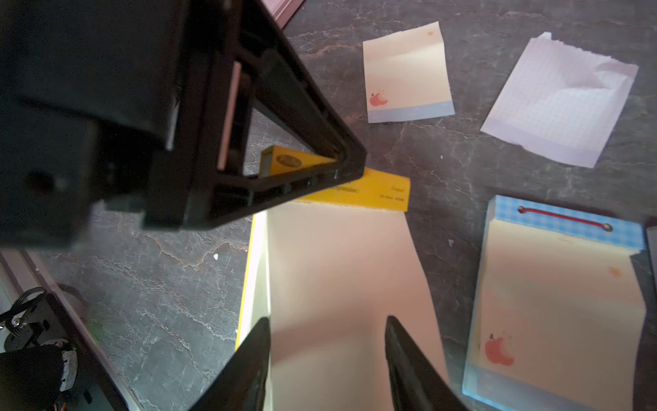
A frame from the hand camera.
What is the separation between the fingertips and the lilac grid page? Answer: around 28.4 cm
